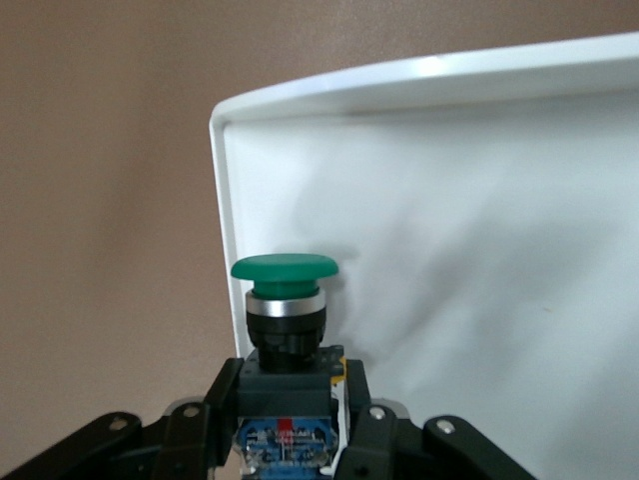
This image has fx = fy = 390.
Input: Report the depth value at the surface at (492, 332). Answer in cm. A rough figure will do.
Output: Roughly 18 cm
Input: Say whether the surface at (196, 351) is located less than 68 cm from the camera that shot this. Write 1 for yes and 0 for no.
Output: 1
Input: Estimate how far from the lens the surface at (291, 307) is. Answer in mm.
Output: Roughly 140 mm
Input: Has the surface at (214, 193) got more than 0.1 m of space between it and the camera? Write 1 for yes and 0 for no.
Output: 1
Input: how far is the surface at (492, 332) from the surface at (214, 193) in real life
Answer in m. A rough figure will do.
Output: Roughly 0.18 m
